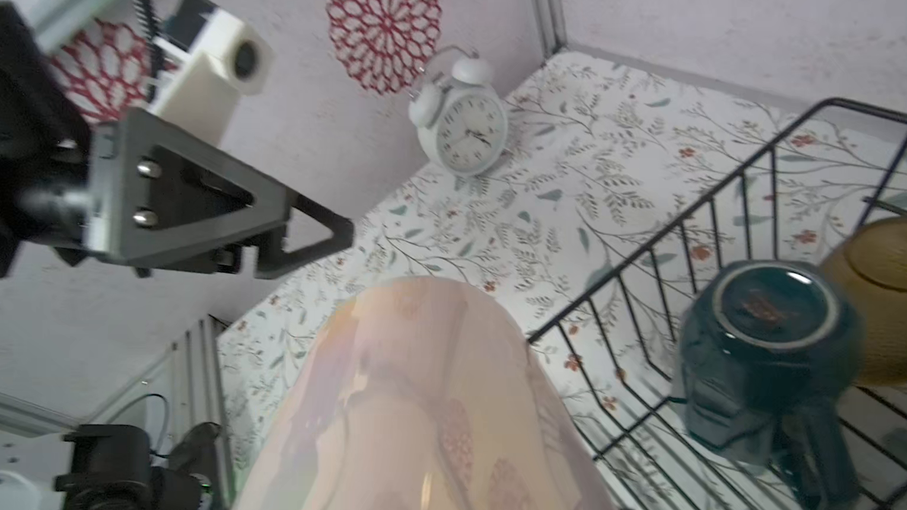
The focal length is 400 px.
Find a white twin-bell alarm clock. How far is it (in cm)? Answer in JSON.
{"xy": [462, 127], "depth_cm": 50.2}
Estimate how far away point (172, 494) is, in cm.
41.2
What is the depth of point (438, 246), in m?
0.53
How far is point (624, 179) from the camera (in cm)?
45.1
